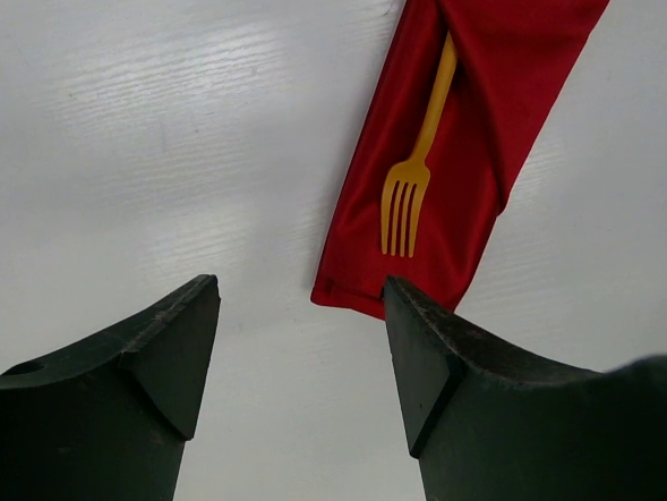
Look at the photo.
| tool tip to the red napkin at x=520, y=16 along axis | 112 mm |
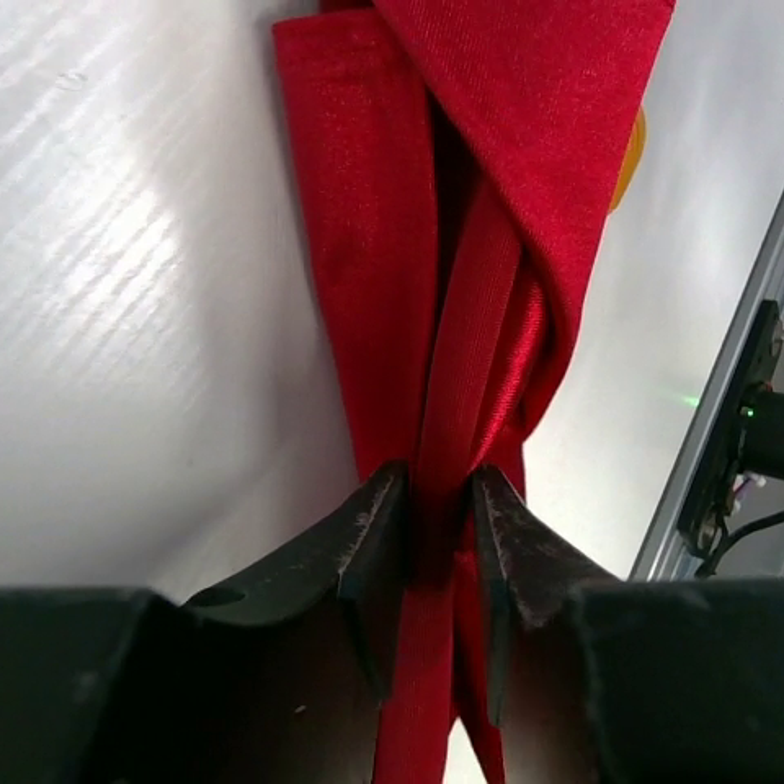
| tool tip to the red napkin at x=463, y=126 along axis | 38 mm |
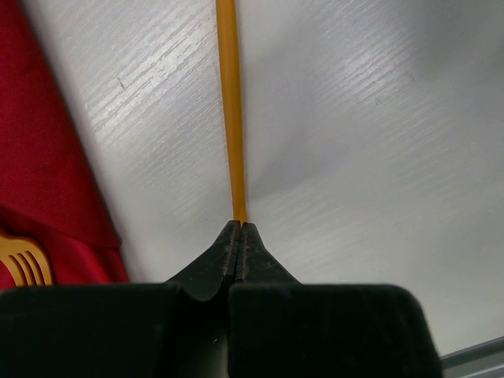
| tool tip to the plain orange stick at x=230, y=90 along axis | 36 mm |
